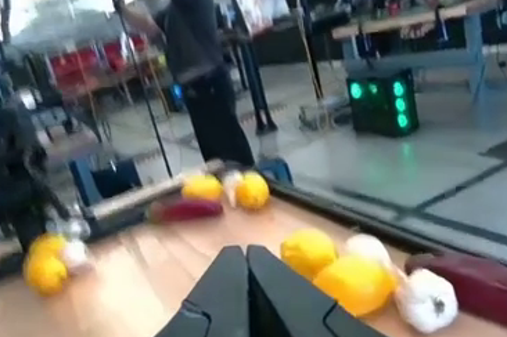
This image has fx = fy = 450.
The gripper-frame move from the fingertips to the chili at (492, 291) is 0.211 m to the right, 0.133 m down and 0.197 m forward.
